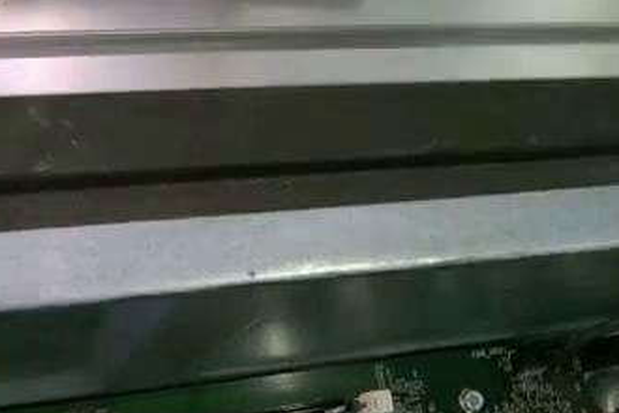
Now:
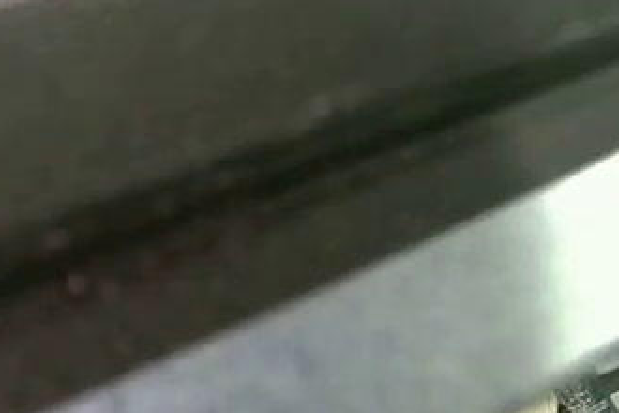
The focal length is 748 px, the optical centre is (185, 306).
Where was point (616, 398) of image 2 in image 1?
out of view
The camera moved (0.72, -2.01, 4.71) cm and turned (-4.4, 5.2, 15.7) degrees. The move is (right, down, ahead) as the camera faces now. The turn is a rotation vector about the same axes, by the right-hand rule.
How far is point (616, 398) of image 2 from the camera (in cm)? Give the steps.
Same point in image 1: out of view, so can't triangulate
Depth ≈ 22.3 cm
